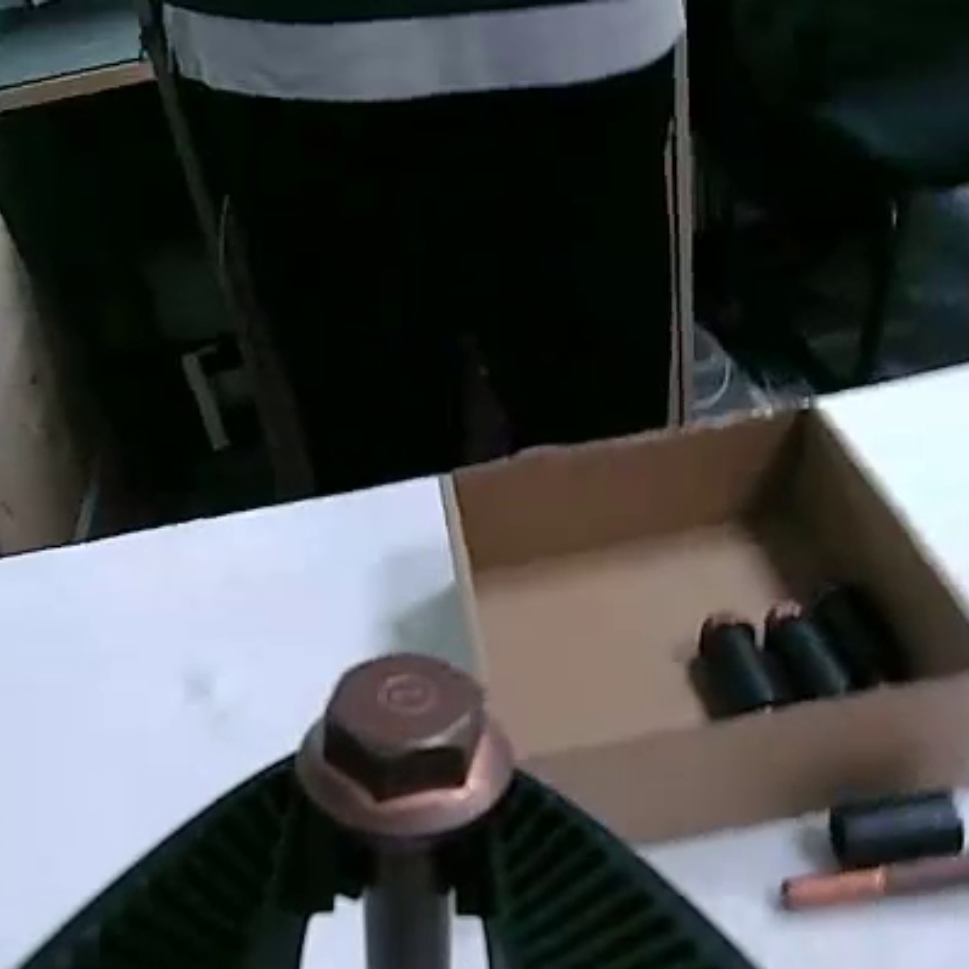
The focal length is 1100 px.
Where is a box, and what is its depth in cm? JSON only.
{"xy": [600, 549], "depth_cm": 46.8}
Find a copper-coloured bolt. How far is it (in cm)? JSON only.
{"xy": [405, 760], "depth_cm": 11.3}
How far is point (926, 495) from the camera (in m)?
0.47
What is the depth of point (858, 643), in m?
0.39
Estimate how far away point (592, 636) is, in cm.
42.8
